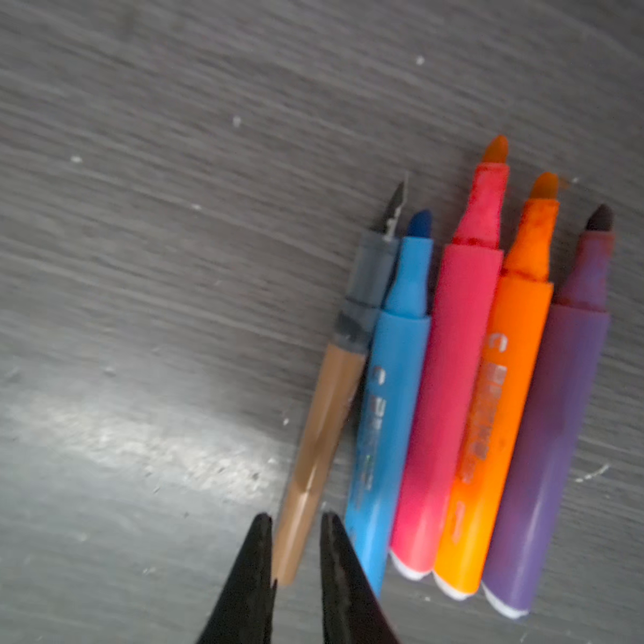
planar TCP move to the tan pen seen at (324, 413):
Right by 5 mm and up by 19 mm
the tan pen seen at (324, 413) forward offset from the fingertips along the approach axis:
22 mm
